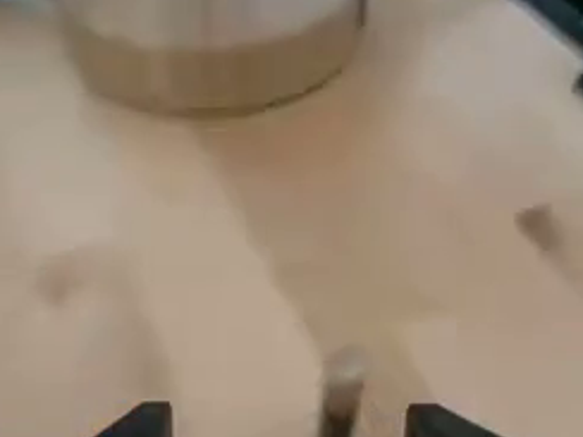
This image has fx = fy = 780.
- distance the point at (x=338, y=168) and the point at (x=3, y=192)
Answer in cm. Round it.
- 13 centimetres.
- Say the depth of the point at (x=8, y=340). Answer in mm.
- 248 millimetres.
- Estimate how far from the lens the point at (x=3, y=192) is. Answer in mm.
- 302 millimetres.
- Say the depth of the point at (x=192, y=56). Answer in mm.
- 332 millimetres.
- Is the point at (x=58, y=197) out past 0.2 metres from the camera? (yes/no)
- Yes.
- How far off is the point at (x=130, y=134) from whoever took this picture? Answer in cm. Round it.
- 33 centimetres.
